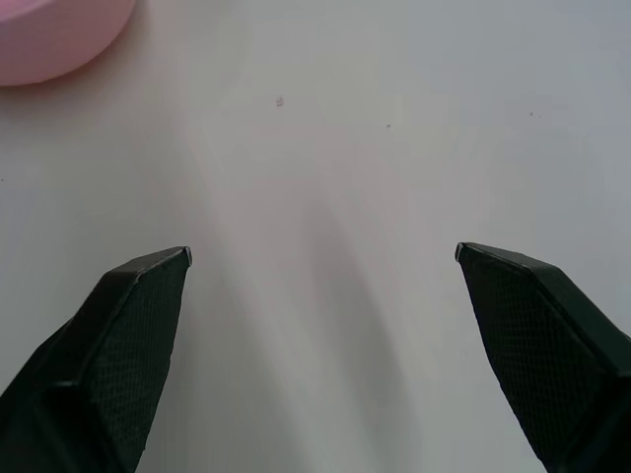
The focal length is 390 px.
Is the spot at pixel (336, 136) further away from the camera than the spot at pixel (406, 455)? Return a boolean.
True
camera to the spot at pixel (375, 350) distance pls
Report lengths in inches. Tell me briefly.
About 5.7 inches from the camera.
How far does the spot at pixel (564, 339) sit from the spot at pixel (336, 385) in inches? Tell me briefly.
Best guess: 3.6 inches.
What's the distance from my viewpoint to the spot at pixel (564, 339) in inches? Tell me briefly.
Depth: 2.5 inches.
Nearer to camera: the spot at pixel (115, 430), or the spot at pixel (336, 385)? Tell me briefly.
The closer one is the spot at pixel (115, 430).
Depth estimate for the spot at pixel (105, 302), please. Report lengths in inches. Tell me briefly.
I'd say 2.6 inches.
